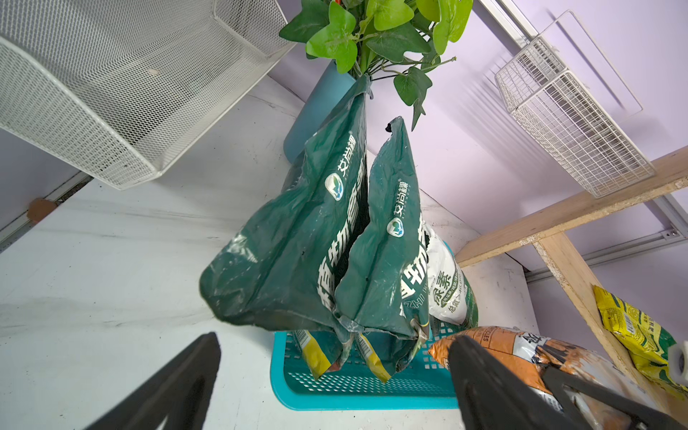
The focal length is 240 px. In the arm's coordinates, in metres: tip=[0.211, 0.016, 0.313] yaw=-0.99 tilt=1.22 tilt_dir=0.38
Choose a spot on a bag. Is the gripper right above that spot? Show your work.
Bag: at (381, 294)
Spot straight below the gripper: (226, 401)
Gap right in the picture: about 0.076 m
Gap up in the picture: about 0.059 m
Picture right, in the arm's axes = (cos(yaw), sin(yaw)) = (cos(-0.99), sin(-0.99)) = (0.549, -0.836)
Picture up, in the arm's axes = (-sin(yaw), cos(yaw)) = (0.836, 0.549)
Move = gap right * picture right + gap up * picture up = 0.076 * (0.549, -0.836) + 0.059 * (0.836, 0.549) = (0.091, -0.031) m
New position = tip + move = (0.211, 0.016) + (0.091, -0.031) = (0.302, -0.015) m
Distance to move = sqrt(0.091^2 + (-0.031)^2) = 0.096 m
Lined up (within 0.02 m)? 0.096 >= 0.02, so no
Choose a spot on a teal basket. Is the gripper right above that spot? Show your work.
Teal basket: at (419, 388)
Spot straight below the gripper: (226, 401)
Gap right in the picture: about 0.238 m
Gap up in the picture: about 0.015 m
Picture right, in the arm's axes = (cos(yaw), sin(yaw)) = (cos(-0.99), sin(-0.99)) = (0.549, -0.836)
Picture up, in the arm's axes = (-sin(yaw), cos(yaw)) = (0.836, 0.549)
Move = gap right * picture right + gap up * picture up = 0.238 * (0.549, -0.836) + 0.015 * (0.836, 0.549) = (0.143, -0.191) m
New position = tip + move = (0.211, 0.016) + (0.143, -0.191) = (0.354, -0.175) m
Distance to move = sqrt(0.143^2 + (-0.191)^2) = 0.239 m
Lined up (within 0.02 m)? 0.239 >= 0.02, so no
